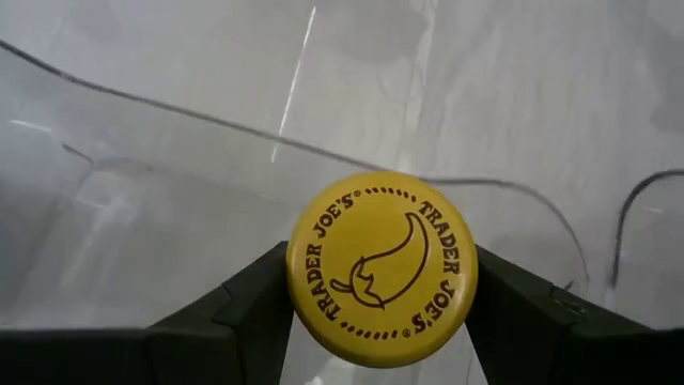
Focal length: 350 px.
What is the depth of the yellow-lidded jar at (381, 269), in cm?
8.2
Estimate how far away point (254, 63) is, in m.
0.239
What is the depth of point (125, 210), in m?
0.211
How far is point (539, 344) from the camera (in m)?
0.065
